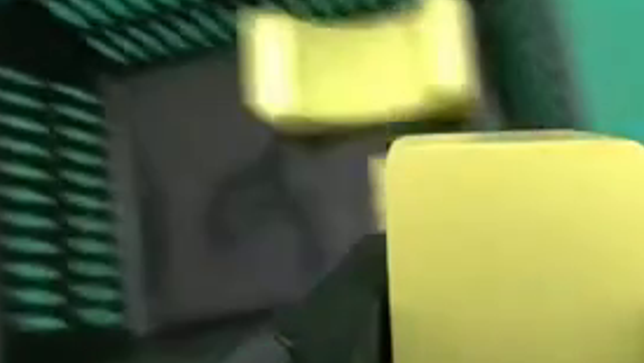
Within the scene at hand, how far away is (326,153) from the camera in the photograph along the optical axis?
226mm

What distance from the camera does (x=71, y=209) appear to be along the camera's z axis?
22.3 centimetres

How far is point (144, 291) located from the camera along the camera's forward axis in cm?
23.1

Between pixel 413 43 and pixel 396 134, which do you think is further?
pixel 396 134

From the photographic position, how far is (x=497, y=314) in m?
0.08

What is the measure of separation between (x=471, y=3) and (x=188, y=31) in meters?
0.08

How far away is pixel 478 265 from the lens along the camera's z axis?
0.08 meters

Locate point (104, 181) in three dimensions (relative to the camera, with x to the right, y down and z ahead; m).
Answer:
(-0.064, 0.000, 0.238)

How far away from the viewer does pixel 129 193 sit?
0.783 ft

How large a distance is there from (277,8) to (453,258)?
150 millimetres

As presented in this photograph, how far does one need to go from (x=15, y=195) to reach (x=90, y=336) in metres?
0.04

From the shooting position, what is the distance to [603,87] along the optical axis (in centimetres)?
21.0

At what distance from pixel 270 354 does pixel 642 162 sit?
0.143ft

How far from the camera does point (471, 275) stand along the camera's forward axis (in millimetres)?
82

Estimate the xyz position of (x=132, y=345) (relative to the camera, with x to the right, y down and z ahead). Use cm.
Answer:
(-5.2, 4.5, 22.4)

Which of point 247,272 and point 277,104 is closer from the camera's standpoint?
point 277,104

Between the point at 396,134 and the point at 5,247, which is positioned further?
the point at 396,134
